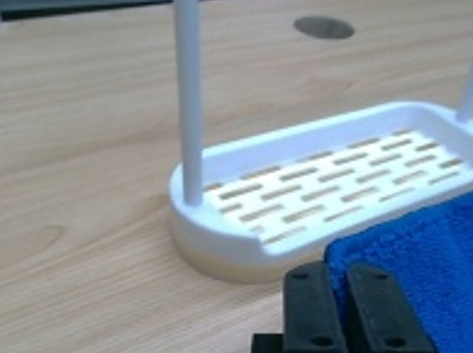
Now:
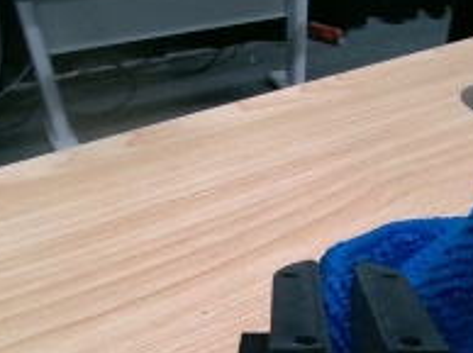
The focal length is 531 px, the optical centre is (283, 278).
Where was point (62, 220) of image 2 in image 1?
out of view
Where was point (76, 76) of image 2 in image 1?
hidden
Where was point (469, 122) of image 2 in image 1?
[291, 38]
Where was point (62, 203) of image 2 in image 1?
out of view
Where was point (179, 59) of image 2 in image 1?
hidden
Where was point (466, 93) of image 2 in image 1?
[300, 21]
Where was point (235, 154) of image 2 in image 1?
[95, 41]
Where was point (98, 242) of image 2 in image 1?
out of view
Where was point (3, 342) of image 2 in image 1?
out of view
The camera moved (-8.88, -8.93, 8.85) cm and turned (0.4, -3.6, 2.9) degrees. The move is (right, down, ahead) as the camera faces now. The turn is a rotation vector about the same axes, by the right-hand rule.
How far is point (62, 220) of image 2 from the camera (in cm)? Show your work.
Match in image 1: out of view, so can't triangulate
Depth by eye ≈ 24.4 cm
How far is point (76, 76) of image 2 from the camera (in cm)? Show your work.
Match in image 1: hidden, so can't triangulate
Depth by eye ≈ 178.0 cm
